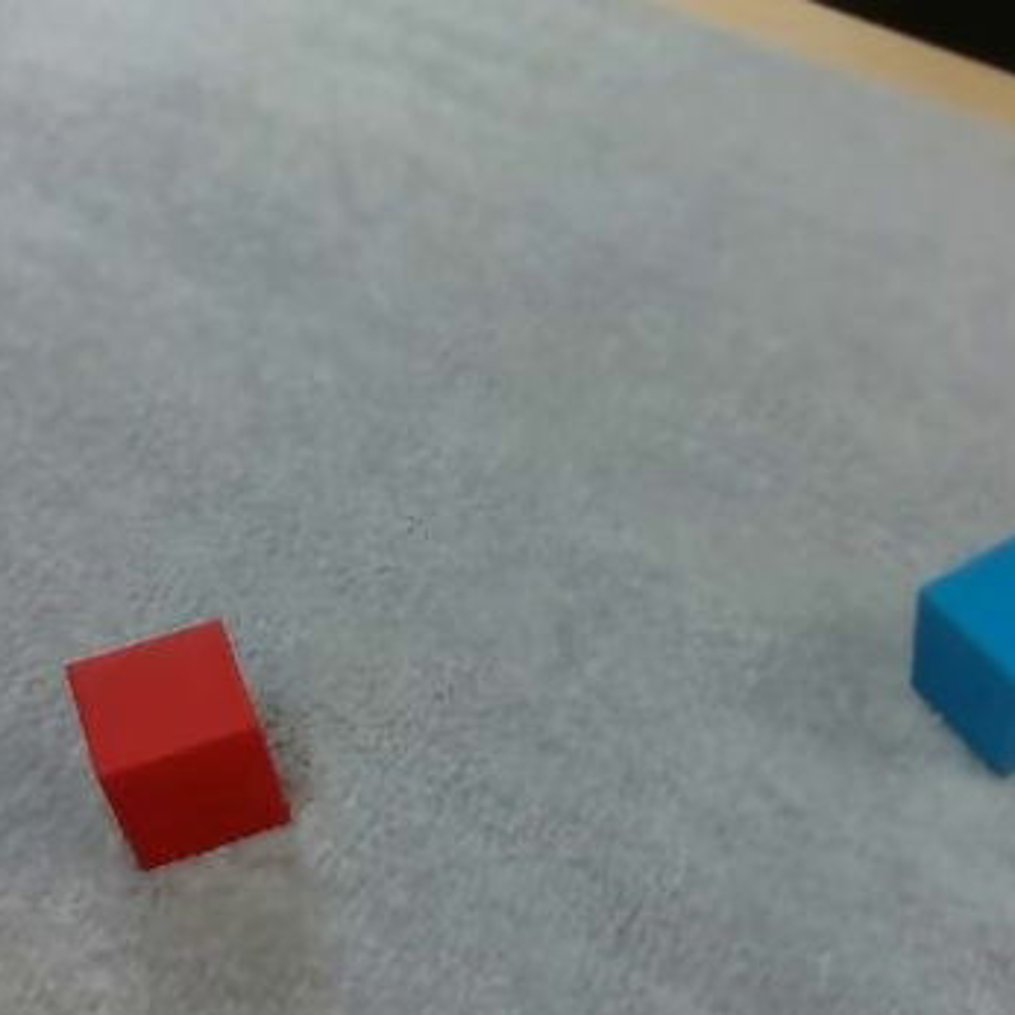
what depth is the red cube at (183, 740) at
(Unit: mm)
432
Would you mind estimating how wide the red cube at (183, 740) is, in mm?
40
